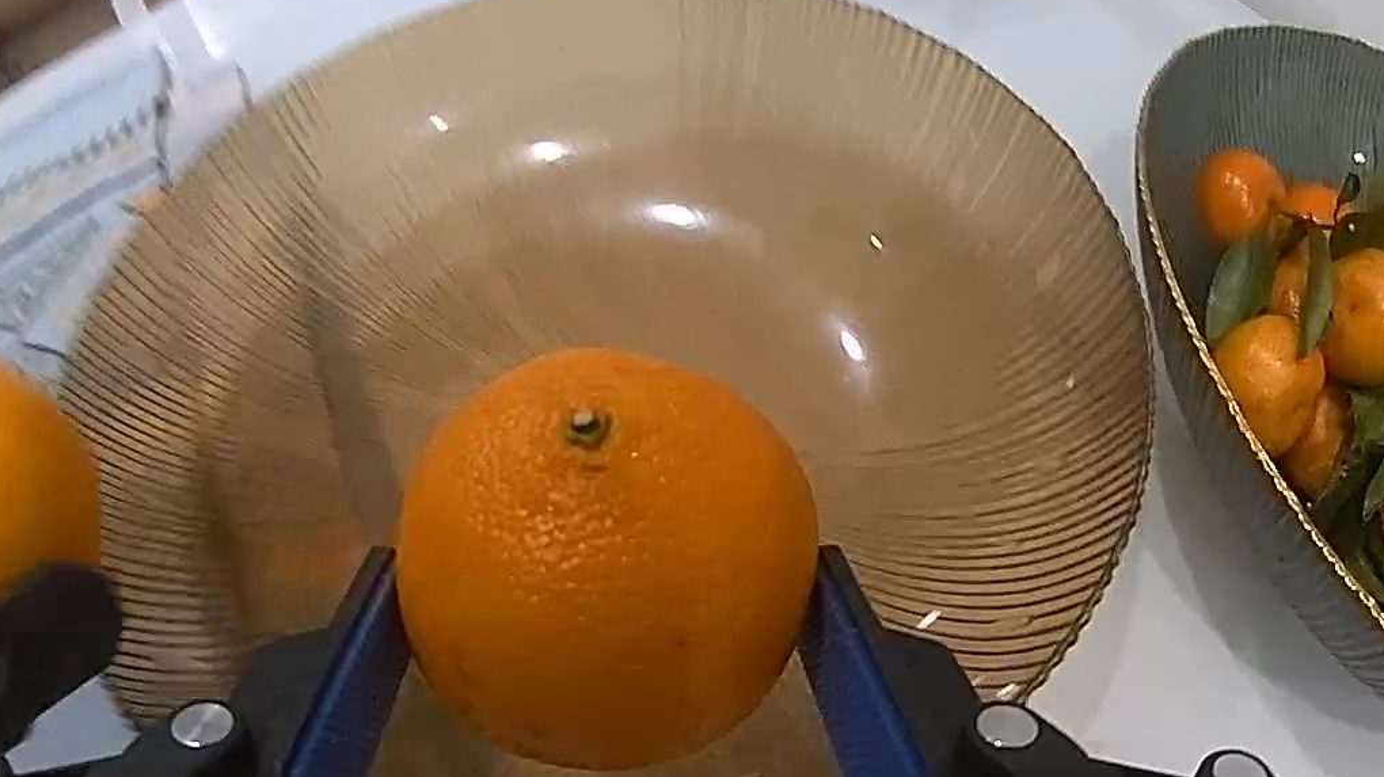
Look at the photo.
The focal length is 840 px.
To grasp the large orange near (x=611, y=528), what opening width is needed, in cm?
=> approximately 5.0 cm
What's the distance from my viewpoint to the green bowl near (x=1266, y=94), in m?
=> approximately 0.215 m
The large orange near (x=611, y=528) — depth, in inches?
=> approximately 3.5 in
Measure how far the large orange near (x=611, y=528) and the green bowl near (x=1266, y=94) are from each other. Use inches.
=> approximately 11.4 in
